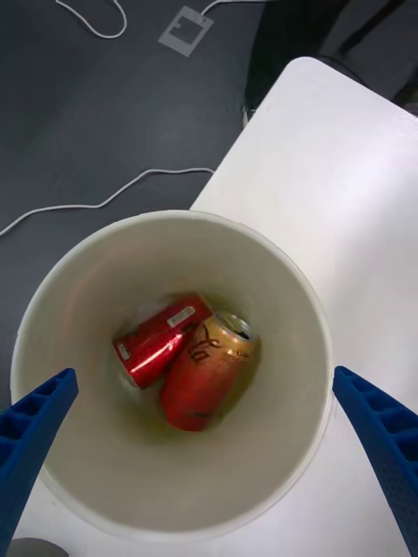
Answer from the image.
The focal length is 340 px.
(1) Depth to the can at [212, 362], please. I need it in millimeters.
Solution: 348
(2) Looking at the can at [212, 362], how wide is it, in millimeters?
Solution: 63
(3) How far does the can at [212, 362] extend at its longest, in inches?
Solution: 5.4
